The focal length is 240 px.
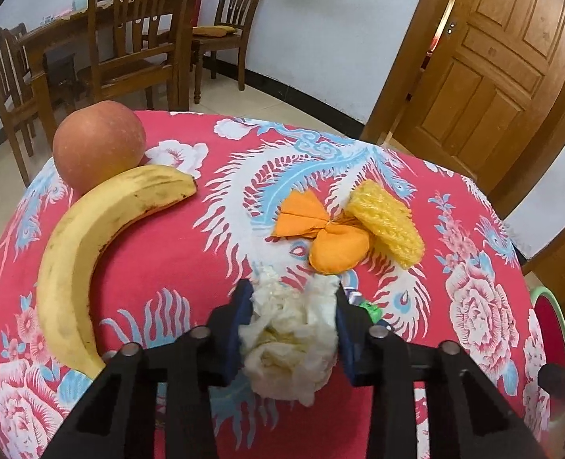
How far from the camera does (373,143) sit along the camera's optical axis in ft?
4.275

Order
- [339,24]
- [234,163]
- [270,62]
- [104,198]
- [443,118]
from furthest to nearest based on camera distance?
[270,62]
[443,118]
[339,24]
[234,163]
[104,198]

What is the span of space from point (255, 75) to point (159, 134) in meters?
1.653

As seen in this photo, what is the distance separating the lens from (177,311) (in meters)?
0.120

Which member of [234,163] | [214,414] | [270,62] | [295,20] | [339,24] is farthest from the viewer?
[270,62]

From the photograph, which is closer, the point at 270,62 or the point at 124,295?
the point at 124,295

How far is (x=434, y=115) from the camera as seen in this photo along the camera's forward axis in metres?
1.202

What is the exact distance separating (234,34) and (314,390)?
70.20 inches

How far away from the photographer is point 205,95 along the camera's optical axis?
55.96 inches

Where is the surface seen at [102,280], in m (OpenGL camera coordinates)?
(-0.110, -0.031, -0.117)

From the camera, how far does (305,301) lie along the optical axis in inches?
4.08

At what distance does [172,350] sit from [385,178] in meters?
0.240

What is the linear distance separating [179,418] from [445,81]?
66.60 inches

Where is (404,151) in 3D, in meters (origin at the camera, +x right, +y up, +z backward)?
(0.812, 0.521, -1.429)

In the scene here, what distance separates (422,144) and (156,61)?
5.200 ft

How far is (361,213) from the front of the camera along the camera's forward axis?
138 mm

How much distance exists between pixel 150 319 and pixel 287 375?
0.079 meters

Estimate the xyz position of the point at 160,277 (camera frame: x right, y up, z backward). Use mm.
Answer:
(-72, -28, -129)

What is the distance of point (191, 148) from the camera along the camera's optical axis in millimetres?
202

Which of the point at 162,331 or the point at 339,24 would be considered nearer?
the point at 162,331

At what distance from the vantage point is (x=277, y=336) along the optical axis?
0.095m

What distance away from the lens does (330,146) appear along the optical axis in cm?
24.8

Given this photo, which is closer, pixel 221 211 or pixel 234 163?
pixel 221 211
